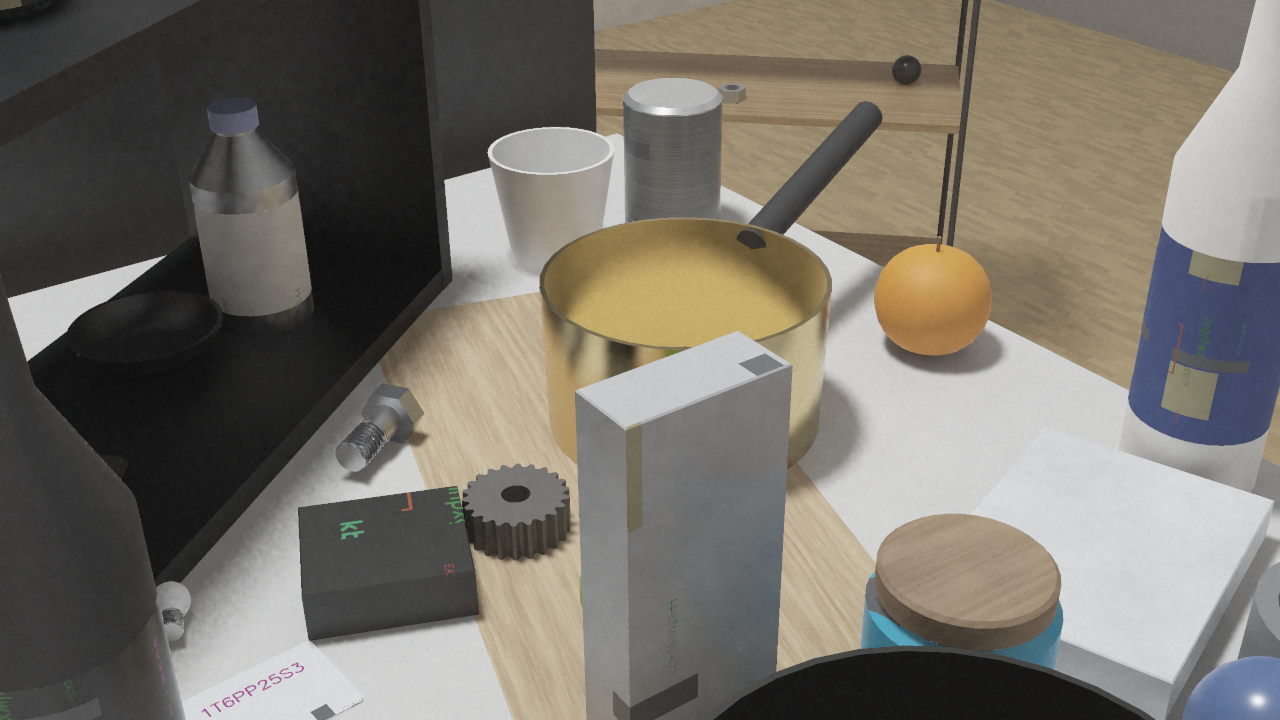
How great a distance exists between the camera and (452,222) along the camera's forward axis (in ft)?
3.703

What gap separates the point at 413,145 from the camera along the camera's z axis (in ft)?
3.203

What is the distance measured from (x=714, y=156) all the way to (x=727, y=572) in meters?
0.516

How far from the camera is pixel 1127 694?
2.148 ft

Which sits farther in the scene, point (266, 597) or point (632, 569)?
point (266, 597)

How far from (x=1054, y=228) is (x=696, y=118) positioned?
1.993 metres

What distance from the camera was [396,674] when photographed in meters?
0.683

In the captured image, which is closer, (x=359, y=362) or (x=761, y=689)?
(x=761, y=689)

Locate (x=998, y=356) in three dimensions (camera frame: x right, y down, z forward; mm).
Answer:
(236, -2, 940)

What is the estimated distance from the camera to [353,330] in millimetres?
943

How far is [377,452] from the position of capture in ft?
2.719

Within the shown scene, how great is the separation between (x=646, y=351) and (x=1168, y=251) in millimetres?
279

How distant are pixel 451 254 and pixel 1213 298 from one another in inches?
21.96

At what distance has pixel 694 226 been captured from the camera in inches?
35.59

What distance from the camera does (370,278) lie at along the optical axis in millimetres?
1008

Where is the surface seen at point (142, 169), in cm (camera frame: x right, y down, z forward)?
(-38.1, -14.6, 109.6)

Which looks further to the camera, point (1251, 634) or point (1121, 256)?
point (1121, 256)
